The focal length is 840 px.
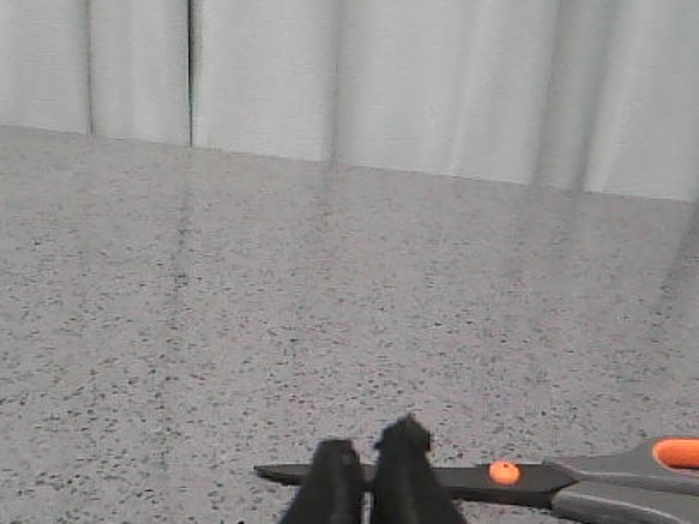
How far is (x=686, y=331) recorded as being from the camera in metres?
0.420

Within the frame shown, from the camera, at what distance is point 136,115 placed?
0.605 m

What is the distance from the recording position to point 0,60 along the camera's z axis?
58.0cm

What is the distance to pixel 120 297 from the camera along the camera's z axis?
384 millimetres

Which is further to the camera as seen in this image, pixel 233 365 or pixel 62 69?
pixel 62 69

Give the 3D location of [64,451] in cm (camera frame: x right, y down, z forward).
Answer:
(-9.1, 6.0, 27.4)

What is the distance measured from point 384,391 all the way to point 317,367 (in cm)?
3.0

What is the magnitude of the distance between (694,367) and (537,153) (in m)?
0.283

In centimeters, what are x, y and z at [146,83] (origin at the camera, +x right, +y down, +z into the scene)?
(-14.1, -12.5, 59.4)

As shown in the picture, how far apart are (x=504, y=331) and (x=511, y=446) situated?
3.77 inches

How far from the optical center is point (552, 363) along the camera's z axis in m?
0.370

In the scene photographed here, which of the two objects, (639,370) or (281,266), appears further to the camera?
(281,266)

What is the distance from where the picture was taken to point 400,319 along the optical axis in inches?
15.53

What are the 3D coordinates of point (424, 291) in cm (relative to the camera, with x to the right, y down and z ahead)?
(3.8, 1.5, 42.8)

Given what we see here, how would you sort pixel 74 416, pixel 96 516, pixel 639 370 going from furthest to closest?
pixel 639 370 > pixel 74 416 > pixel 96 516

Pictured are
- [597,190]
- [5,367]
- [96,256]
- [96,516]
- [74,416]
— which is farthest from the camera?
[597,190]

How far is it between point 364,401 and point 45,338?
0.426 ft

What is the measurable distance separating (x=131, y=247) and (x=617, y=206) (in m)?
0.355

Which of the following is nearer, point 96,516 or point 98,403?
point 96,516

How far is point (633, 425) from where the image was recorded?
1.087 ft

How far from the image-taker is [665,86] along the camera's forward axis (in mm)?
611

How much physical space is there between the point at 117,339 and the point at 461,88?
13.68 inches

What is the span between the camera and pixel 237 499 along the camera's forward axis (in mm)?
261
